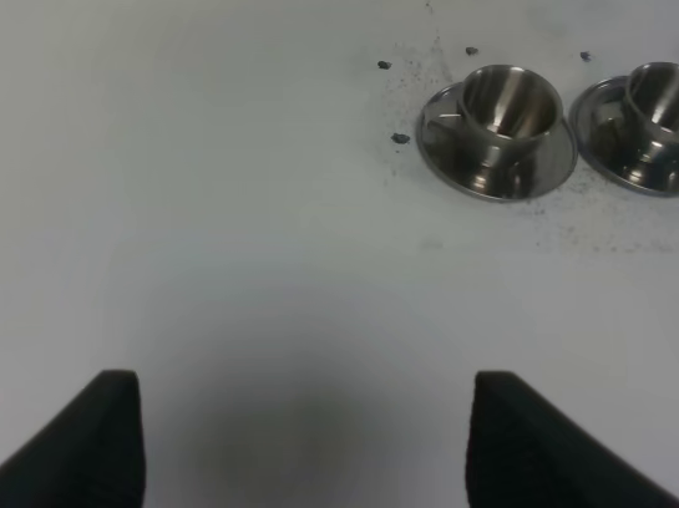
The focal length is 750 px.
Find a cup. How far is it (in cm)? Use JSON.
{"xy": [508, 106], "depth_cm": 45.0}
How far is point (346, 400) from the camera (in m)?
0.358
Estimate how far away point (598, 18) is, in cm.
54.0
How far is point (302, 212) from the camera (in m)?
0.425
